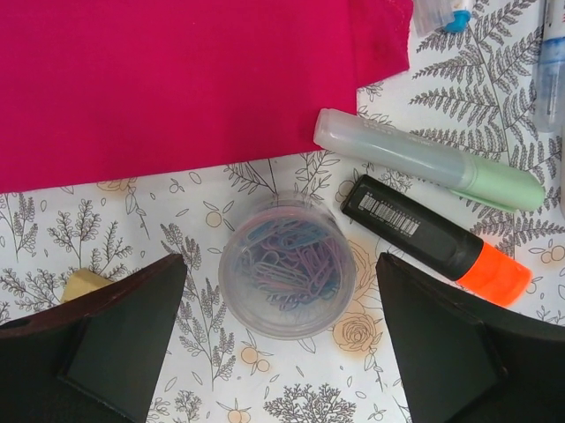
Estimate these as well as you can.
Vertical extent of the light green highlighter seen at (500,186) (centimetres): 2.9
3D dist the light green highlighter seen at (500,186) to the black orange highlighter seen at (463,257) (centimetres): 4.1
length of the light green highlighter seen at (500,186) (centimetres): 11.7
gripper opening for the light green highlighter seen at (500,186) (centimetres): 1.9
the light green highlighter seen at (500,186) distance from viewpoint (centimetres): 16.5
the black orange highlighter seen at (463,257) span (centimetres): 10.6
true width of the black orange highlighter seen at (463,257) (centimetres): 2.6
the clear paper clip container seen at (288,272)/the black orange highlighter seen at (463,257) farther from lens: black orange highlighter
